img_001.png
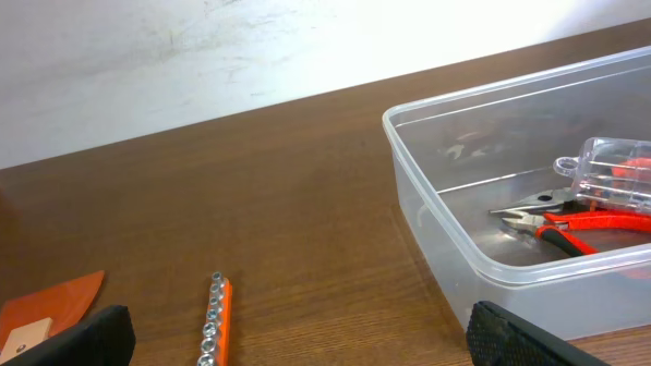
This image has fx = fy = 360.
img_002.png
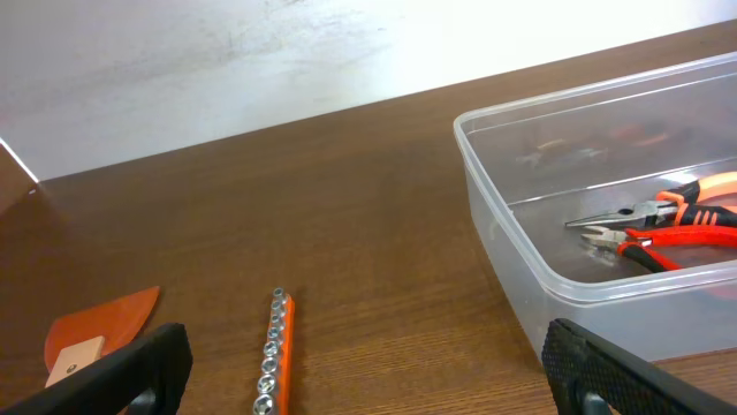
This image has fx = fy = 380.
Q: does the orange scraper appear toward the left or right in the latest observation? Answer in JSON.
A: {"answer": "left"}
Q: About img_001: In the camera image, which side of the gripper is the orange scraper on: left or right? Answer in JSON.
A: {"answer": "left"}
